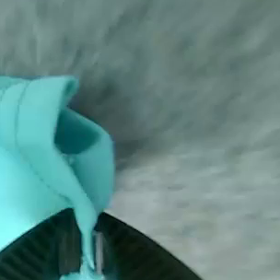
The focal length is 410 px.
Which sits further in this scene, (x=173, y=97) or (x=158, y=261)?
(x=173, y=97)

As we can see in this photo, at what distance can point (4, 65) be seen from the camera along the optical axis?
0.128 metres

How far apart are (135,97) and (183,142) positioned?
0.074ft

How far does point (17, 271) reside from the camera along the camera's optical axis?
99mm

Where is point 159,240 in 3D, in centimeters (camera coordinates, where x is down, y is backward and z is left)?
(3.8, -15.6, -0.7)

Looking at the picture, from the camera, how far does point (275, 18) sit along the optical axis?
0.421ft

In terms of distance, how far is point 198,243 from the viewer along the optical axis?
0.158 metres

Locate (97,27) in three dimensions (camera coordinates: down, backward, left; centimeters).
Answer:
(-3.4, -12.5, 1.3)

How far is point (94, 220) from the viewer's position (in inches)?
4.88

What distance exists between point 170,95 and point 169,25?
0.071 feet

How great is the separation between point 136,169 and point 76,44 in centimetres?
4.7

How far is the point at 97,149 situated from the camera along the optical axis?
12.4cm

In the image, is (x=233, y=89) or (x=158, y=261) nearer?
(x=158, y=261)

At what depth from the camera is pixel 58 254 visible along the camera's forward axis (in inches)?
4.48

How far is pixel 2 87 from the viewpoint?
0.417 ft

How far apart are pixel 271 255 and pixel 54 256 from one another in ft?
0.296

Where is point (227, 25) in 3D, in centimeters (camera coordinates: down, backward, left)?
(-3.4, -12.8, -2.6)

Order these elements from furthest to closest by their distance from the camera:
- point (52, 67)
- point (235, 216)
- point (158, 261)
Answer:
1. point (235, 216)
2. point (52, 67)
3. point (158, 261)

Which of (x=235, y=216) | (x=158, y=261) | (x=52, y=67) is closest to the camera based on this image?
(x=158, y=261)

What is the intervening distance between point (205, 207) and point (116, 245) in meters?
0.048

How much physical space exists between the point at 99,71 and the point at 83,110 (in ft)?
0.045

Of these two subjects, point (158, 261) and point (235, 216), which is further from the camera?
point (235, 216)

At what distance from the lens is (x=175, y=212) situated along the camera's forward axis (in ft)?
0.498
